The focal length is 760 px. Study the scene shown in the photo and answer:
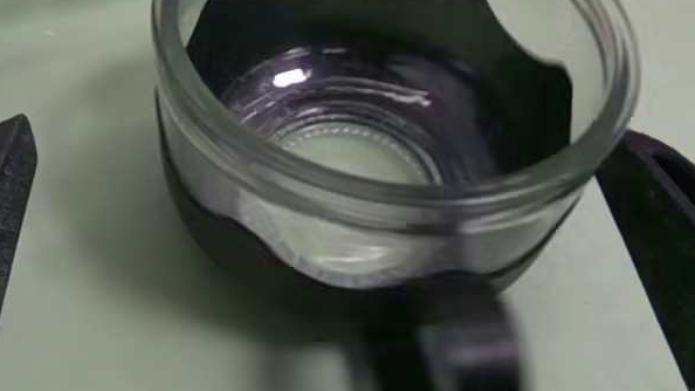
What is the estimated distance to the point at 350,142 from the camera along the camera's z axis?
0.509 feet

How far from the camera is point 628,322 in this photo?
16.0 cm

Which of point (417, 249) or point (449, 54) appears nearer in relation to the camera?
point (417, 249)

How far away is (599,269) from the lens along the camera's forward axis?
166mm

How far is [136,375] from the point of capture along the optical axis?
0.131m

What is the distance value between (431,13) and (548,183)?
5.6 centimetres

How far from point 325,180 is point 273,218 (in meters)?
0.011

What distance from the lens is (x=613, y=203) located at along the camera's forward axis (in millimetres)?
122

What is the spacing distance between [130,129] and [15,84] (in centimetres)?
2.9

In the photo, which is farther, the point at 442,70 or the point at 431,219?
the point at 442,70

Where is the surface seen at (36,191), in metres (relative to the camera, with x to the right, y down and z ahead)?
(-0.064, -0.001, 0.149)

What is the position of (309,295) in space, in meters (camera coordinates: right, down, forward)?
(-0.006, 0.016, 0.121)

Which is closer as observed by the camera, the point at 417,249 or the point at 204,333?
the point at 417,249

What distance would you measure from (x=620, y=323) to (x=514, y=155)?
4.2 cm

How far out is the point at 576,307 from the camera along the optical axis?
15.9 cm

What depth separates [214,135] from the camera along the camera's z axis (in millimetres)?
105

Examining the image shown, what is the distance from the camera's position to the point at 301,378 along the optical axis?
138mm

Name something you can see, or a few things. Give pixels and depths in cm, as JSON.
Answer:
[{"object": "cup", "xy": [385, 93], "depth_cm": 15.7}]
